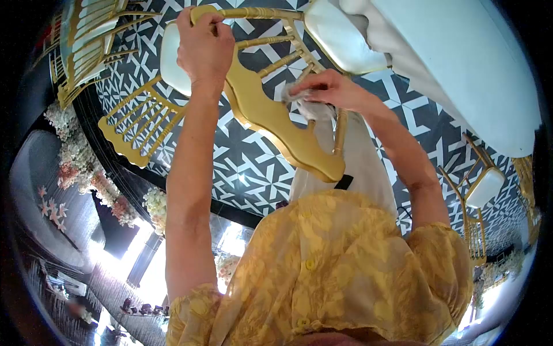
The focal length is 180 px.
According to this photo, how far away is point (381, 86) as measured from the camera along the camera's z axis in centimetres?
88.6

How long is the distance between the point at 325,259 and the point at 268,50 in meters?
1.15

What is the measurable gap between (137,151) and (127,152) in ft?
0.23

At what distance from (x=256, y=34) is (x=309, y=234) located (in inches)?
45.42

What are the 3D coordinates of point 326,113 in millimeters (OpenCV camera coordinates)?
(95, -109, 323)

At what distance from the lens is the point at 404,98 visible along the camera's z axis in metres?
0.86

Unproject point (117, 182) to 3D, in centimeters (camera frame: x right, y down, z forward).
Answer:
(-546.0, 43.5, 413.1)

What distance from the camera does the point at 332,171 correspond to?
33.4 centimetres

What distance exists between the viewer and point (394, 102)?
911mm

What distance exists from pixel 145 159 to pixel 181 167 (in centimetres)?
62.2

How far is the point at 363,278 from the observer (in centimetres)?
13.2

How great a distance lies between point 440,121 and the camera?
0.82m

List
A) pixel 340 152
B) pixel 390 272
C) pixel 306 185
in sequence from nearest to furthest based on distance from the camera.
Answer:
pixel 390 272 < pixel 340 152 < pixel 306 185

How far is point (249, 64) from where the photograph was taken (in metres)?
1.05

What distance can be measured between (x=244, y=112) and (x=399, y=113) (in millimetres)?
1148

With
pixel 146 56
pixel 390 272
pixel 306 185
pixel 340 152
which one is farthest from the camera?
pixel 146 56

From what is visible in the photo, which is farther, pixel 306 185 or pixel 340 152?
pixel 306 185

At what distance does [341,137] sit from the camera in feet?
1.26

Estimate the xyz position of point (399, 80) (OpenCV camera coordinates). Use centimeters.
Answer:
(76.0, -55.8, 80.4)

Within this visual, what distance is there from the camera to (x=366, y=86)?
91.4cm

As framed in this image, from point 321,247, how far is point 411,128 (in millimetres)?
1254

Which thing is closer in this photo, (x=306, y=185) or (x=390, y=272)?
(x=390, y=272)

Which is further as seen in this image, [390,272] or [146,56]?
[146,56]
